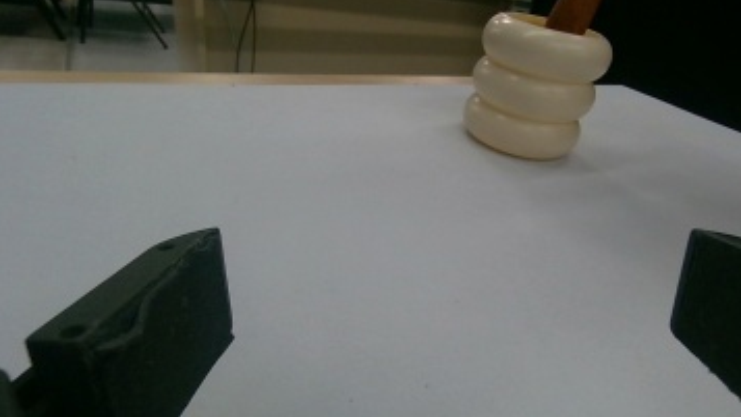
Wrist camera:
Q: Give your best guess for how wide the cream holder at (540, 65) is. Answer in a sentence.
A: A gripper closing on the cream holder at (540, 65) needs an opening of about 9.8 centimetres.
